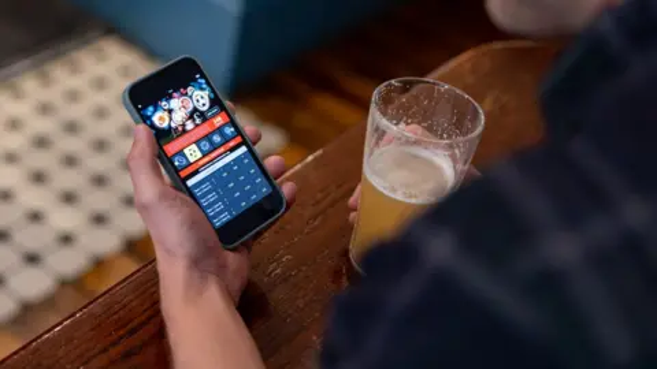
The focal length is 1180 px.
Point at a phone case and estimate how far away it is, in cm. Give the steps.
Position in the image: (171, 167)
Opposite edges: (140, 78), (267, 226)
Size in pixels = sqrt((267 - 140)^2 + (226 - 78)^2) = 195 px
True size: about 13.3 cm
Depth = focal length * true size / size in pixels = 1180 * 13.3 / 195 = 80.5 cm
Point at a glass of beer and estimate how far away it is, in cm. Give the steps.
Position in the image: (412, 155)
Opposite edges: (355, 267), (448, 85)
Size in pixels = sqrt((448 - 355)^2 + (267 - 85)^2) = 204 px
True size: about 13.7 cm
Depth = focal length * true size / size in pixels = 1180 * 13.7 / 204 = 79.2 cm
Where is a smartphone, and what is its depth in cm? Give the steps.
Position in the image: (205, 149)
Opposite edges: (153, 73), (259, 230)
Size in pixels = sqrt((259 - 153)^2 + (230 - 73)^2) = 189 px
True size: about 13.1 cm
Depth = focal length * true size / size in pixels = 1180 * 13.1 / 189 = 81.8 cm
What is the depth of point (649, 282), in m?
0.47
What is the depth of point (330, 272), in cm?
80.4
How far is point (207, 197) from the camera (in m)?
0.81
